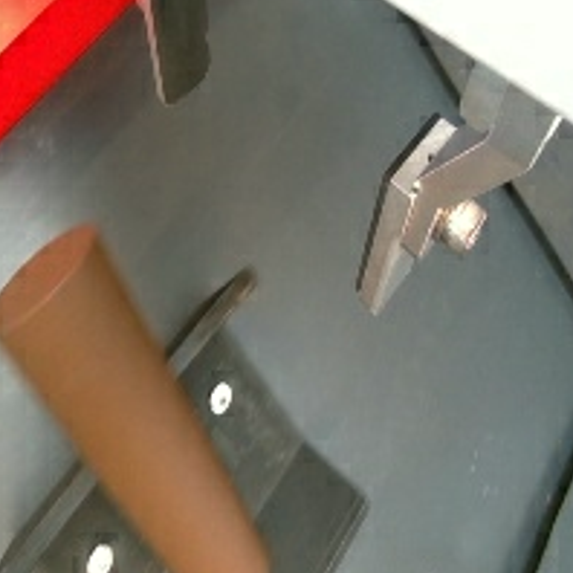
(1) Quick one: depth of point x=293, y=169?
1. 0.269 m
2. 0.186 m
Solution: 1
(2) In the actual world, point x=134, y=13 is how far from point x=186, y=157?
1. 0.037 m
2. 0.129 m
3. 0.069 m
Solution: 3
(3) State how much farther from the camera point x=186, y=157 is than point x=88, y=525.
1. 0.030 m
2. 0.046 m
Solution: 2
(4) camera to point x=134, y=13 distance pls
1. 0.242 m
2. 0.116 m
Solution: 1
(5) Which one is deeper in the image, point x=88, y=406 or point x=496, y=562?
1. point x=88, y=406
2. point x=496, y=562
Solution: 2
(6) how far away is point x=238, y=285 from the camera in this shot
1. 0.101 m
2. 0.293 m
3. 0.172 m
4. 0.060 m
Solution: 3
